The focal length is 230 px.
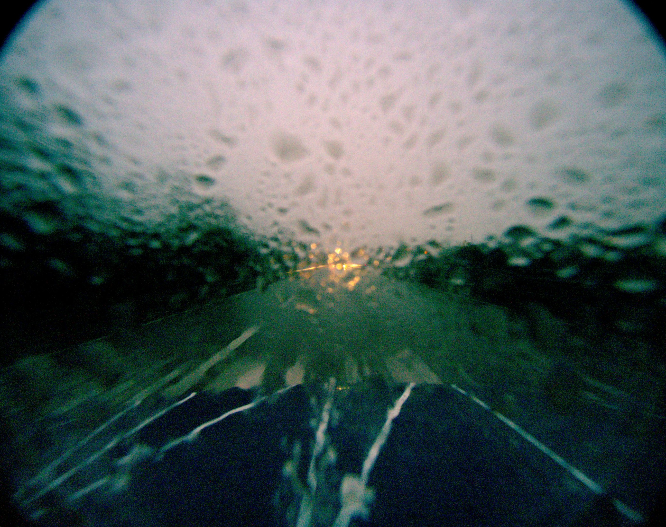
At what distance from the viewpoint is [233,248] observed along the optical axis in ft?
81.3

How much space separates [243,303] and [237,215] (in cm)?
1439

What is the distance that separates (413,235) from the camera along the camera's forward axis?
3477mm

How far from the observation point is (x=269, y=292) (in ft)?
48.3

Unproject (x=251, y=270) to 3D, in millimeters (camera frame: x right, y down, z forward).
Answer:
(-9350, 539, 26466)

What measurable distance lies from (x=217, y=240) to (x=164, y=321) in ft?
48.0

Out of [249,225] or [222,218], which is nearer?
[222,218]

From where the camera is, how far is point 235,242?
75.1ft

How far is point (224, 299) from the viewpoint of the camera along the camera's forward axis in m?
12.4

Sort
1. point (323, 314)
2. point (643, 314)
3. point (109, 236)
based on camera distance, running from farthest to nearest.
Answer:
point (109, 236), point (323, 314), point (643, 314)

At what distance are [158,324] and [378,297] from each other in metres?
8.60

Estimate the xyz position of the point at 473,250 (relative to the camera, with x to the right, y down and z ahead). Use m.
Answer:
(21.51, -2.37, 36.01)

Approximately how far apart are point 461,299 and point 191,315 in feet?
35.4

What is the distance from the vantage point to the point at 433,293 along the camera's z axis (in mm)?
11761

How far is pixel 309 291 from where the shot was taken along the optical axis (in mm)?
14522

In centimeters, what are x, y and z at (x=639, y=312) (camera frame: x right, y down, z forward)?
(621, 94, 476)

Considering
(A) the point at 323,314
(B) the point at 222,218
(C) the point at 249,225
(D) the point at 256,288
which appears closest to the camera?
(A) the point at 323,314

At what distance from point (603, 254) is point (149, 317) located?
96.5 ft

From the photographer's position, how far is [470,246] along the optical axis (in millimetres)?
38726

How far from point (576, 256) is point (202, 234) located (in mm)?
32075

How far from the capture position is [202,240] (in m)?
20.3

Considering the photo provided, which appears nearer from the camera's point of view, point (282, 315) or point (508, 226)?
point (508, 226)

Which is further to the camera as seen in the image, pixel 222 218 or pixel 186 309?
pixel 222 218
